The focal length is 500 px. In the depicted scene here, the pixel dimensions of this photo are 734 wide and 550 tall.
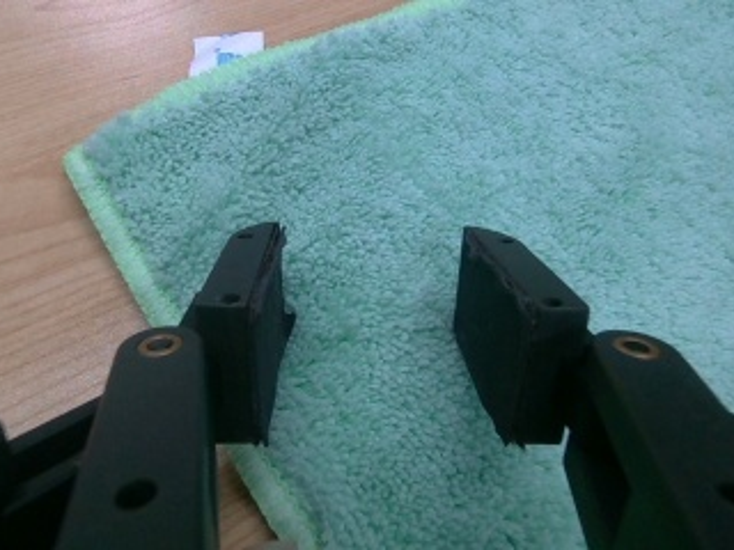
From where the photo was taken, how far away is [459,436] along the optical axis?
94 millimetres

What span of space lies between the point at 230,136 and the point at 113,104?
0.039 m

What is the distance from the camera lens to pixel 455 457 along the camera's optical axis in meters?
0.092

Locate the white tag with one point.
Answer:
(228, 49)

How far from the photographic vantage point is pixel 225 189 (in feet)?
0.352

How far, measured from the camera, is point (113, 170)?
0.104 m

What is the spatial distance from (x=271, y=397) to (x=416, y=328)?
0.033 metres

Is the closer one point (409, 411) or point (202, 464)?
point (202, 464)

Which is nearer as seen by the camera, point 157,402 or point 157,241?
point 157,402

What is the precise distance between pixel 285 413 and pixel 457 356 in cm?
3.6

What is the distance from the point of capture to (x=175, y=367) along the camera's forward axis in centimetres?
6.5

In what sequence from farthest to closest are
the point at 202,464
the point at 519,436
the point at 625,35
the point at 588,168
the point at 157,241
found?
the point at 625,35, the point at 588,168, the point at 157,241, the point at 519,436, the point at 202,464

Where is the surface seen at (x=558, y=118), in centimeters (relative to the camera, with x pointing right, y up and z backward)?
(5.4, 4.4, -14.4)

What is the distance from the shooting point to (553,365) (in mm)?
74

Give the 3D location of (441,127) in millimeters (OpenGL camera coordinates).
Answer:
(19, 39, -132)

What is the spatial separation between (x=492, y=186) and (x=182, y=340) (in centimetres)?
8.5

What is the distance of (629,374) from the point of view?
66mm

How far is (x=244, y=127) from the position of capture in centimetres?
11.6
